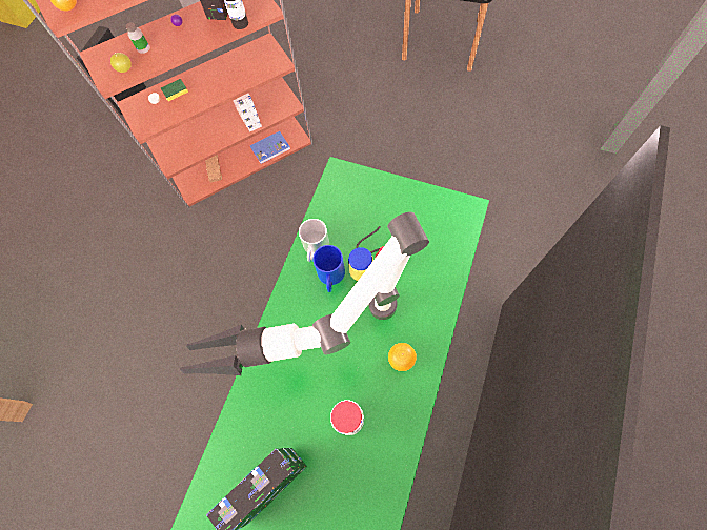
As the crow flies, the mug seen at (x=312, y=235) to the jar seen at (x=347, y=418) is 0.53 m.
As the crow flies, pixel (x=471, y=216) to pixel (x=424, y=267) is 0.22 m.
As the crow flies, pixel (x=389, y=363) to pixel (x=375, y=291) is 0.35 m.
